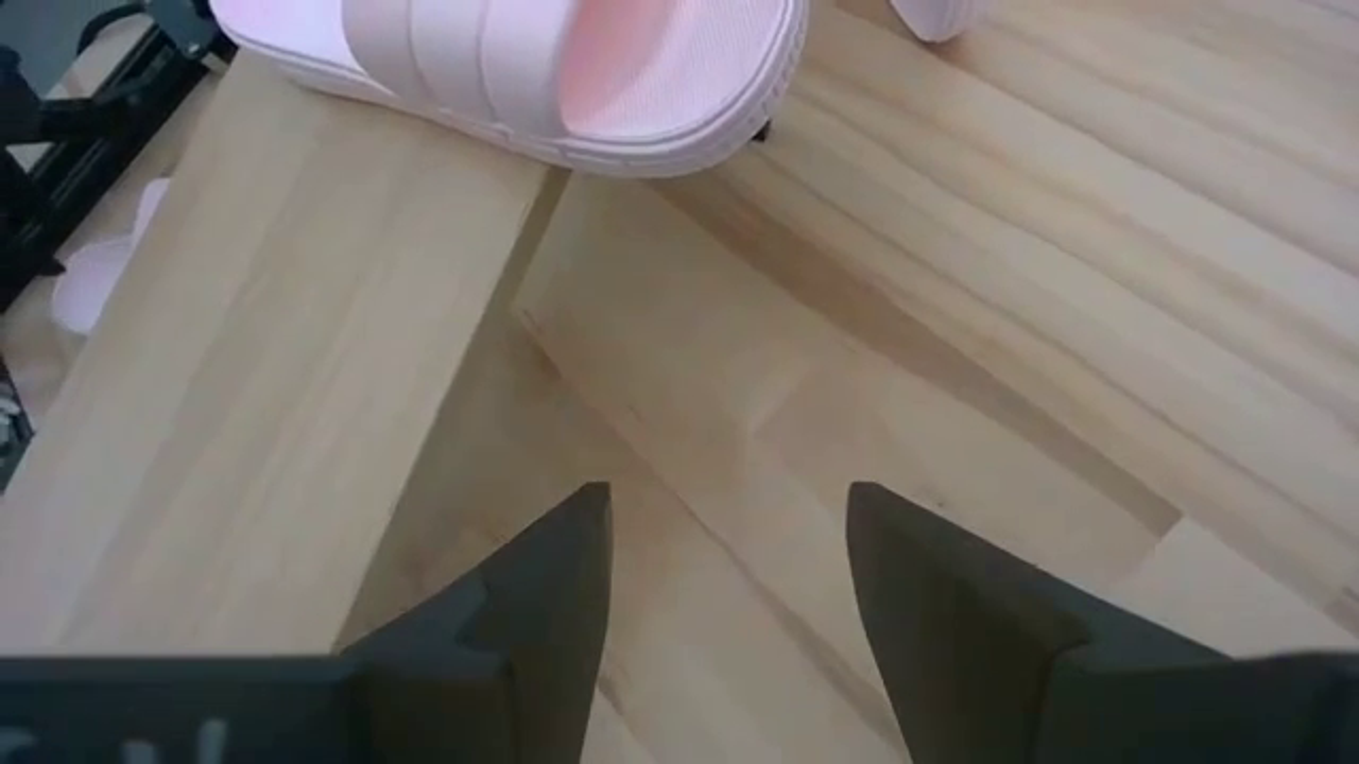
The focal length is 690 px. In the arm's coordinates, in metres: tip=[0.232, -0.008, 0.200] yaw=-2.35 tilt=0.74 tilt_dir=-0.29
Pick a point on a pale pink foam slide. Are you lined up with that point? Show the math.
Pale pink foam slide: at (625, 88)
Going straight down, the gripper lands at: (895, 557)
Offset right in the image ≈ -0.048 m
Offset up in the image ≈ 0.130 m
Image right, in the arm's axes = (cos(yaw), sin(yaw)) = (cos(-2.35), sin(-2.35)) = (-0.703, -0.711)
Image up, in the arm's axes = (-sin(yaw), cos(yaw)) = (0.711, -0.703)
Move = offset right × image right + offset up × image up = -0.048 × (-0.703, -0.711) + 0.130 × (0.711, -0.703) = (0.126, -0.057) m
Target = tip + move = (0.232, -0.008) + (0.126, -0.057) = (0.358, -0.065) m
Distance to move = √(0.126² + (-0.057)²) = 0.138 m
Lined up (within 0.02 m)? 0.138 ≥ 0.02, so no
